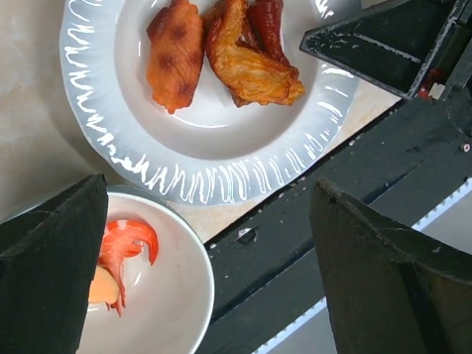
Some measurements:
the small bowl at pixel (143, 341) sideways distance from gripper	Left: 4 centimeters.
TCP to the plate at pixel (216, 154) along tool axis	11 centimeters.
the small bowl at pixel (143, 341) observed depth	31 centimeters.
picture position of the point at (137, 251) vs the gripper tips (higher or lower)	Lower.
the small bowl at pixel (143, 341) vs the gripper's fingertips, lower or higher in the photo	Lower.
